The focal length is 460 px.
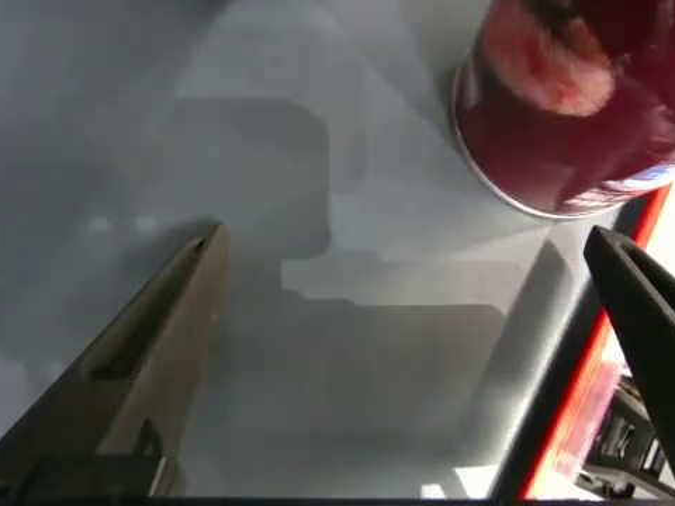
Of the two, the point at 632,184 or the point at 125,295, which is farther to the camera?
the point at 125,295

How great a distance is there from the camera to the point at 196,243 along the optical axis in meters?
0.118

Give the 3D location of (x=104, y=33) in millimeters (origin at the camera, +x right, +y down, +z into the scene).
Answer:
(-73, -70, 154)

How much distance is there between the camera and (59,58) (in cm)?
15.3

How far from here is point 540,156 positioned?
0.341ft

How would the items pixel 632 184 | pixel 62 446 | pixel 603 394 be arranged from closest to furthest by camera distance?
pixel 62 446 < pixel 632 184 < pixel 603 394

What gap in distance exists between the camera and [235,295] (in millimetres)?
137

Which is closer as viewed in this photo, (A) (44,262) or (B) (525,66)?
(B) (525,66)

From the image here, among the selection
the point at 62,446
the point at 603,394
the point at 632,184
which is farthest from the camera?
the point at 603,394

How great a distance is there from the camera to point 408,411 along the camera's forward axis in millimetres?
129

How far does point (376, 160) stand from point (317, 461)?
3.51 inches

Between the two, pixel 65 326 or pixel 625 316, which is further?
pixel 65 326

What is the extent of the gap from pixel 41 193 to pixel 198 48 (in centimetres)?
6.5

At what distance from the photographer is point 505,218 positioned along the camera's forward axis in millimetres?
136

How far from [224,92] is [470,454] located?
0.131 metres

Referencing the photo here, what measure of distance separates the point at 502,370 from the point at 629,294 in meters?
0.044

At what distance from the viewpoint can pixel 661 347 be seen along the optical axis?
0.087m

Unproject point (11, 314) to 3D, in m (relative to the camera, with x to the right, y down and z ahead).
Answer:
(-0.094, 0.018, 0.141)

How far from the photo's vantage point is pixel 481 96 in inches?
4.39

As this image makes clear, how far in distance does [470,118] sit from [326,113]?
45 millimetres

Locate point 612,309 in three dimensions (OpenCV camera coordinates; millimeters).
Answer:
(68, 14, 107)

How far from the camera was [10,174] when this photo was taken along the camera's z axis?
148 millimetres

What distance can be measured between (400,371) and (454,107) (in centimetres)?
8.1
